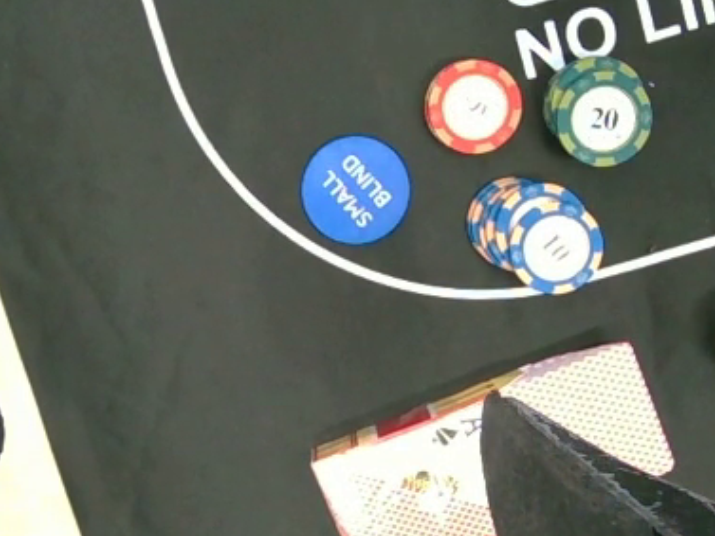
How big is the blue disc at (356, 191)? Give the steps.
Real span ≈ 4.8 cm
Endpoints: (356, 137), (356, 245)
Span in pixels = 245 − 137 = 108 px
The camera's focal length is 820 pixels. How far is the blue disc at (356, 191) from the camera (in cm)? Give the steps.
Distance from the camera = focal length × real span / span in pixels = 820 × 4.8 / 108 = 36.4 cm
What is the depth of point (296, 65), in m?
0.37
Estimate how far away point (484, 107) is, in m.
0.35
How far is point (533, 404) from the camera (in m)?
0.36
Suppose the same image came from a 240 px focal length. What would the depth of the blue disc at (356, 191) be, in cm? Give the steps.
Distance from the camera = focal length × real span / span in pixels = 240 × 4.8 / 108 = 10.7 cm
